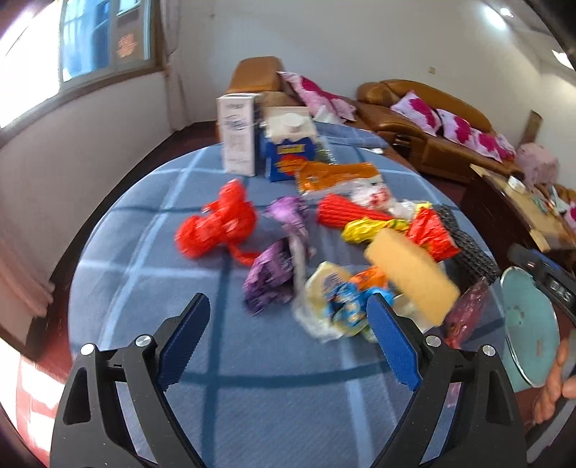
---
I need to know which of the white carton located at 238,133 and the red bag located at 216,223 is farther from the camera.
the white carton
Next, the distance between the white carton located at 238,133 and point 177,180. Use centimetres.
12.6 cm
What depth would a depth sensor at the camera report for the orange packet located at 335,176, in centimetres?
32.7 cm
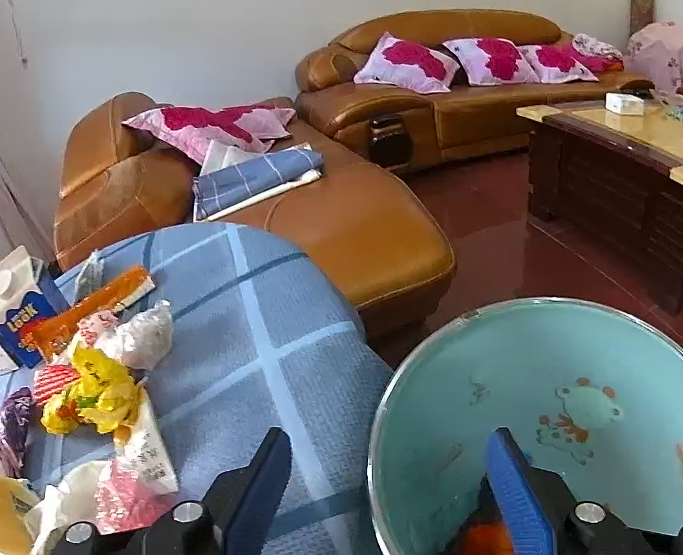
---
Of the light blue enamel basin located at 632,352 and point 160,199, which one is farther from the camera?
point 160,199
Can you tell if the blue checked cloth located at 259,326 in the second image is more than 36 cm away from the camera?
no
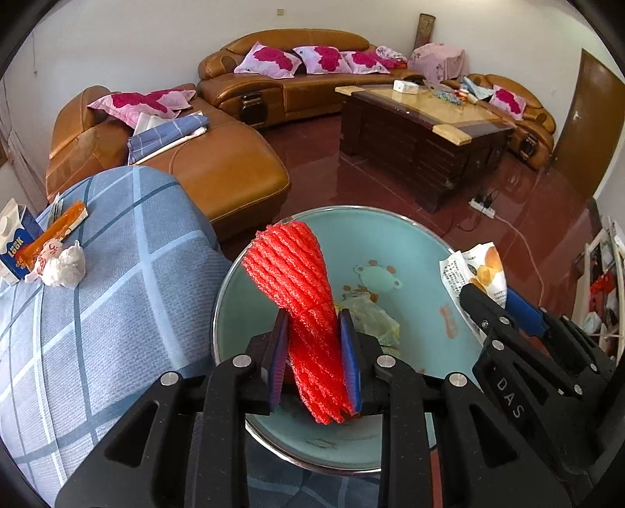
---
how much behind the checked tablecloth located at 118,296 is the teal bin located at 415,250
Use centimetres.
7.7 cm
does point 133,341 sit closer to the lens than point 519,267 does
yes
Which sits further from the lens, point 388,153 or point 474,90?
point 474,90
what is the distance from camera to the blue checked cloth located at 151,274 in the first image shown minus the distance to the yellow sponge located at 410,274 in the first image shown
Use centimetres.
5.7 cm
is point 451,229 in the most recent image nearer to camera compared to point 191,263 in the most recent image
no
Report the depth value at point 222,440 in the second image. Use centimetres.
20.1 cm
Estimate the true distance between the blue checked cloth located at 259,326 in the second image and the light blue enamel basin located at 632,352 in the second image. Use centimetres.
26.2 cm
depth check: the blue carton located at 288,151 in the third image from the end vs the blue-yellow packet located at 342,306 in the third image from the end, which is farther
the blue carton
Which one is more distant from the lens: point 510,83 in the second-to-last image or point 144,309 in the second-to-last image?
point 510,83 in the second-to-last image
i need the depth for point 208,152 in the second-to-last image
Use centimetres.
126.3 cm
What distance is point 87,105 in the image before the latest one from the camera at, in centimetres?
195.6 cm
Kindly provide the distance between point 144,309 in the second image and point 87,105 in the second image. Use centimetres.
244.3 cm
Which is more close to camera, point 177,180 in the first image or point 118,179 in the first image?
point 177,180 in the first image
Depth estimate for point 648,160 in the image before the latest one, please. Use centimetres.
80.9 cm
